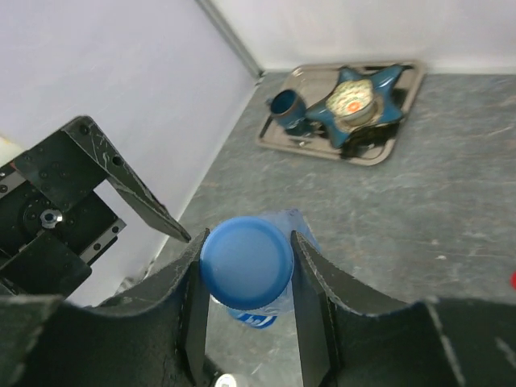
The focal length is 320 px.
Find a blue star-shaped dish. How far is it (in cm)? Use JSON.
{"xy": [384, 80], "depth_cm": 63.5}
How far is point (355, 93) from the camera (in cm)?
66.2
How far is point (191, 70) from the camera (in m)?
0.843
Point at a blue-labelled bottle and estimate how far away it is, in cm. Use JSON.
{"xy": [246, 254], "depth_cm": 11.1}
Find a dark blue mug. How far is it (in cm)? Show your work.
Location: (287, 106)
Opposite edges: (281, 91), (296, 135)
Apparent size = √((296 − 281)² + (135 − 91)²) = 46 px
Physical size ≈ 11.1 cm
Depth = focal length × physical size ÷ apparent size = 320 × 11.1 ÷ 46 = 77.2 cm
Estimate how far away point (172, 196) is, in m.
0.899
